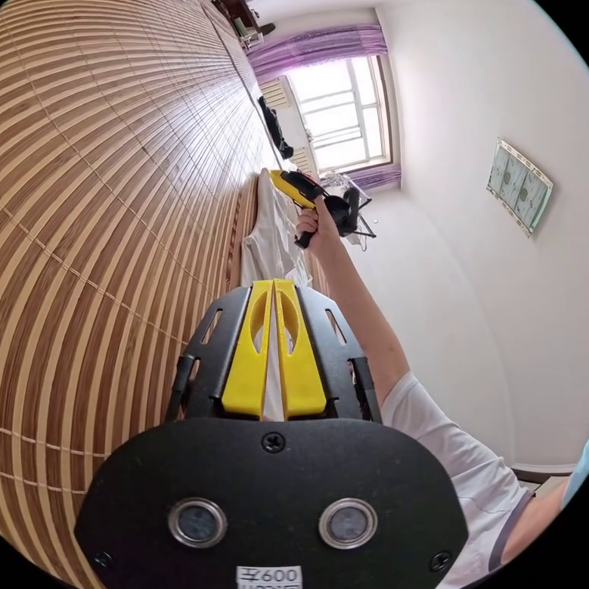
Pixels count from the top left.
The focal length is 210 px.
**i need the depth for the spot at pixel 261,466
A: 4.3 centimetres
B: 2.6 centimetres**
A

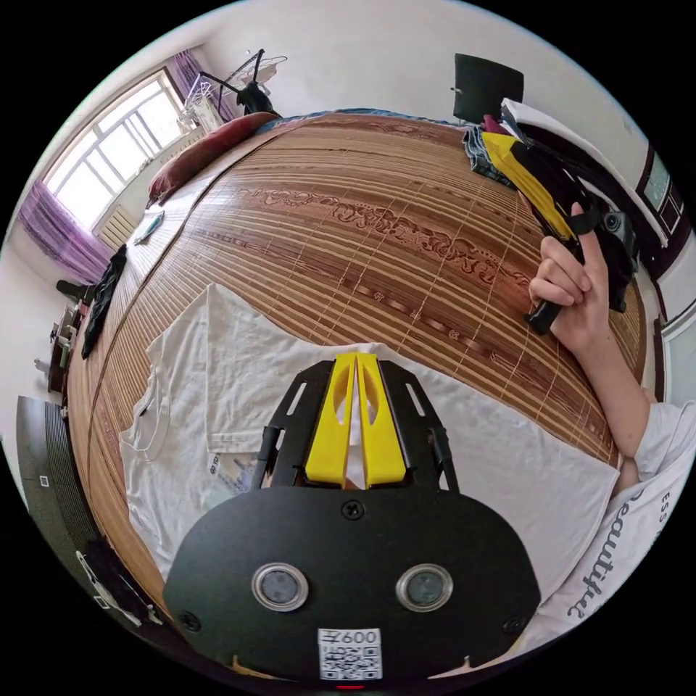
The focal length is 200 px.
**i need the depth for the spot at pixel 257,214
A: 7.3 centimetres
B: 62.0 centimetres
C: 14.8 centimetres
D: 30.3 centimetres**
D

